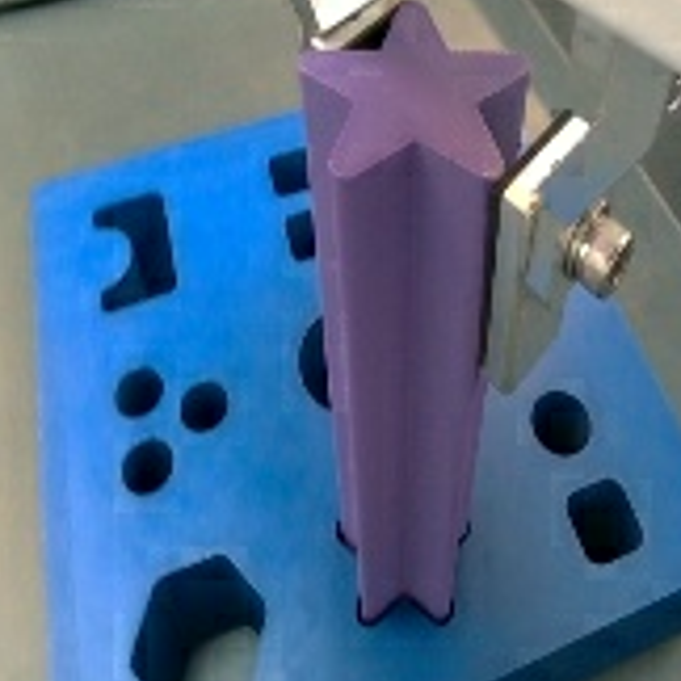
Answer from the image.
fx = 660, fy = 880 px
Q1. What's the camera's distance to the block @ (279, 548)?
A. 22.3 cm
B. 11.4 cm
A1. A.

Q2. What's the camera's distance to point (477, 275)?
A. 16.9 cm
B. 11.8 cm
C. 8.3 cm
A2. B.

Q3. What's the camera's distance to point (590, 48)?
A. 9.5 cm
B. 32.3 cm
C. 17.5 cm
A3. A.

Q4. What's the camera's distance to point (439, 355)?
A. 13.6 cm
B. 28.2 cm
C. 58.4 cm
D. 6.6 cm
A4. A.

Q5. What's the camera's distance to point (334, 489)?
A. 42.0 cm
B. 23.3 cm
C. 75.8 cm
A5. B.

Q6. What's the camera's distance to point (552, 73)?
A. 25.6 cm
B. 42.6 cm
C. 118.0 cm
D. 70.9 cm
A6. B.

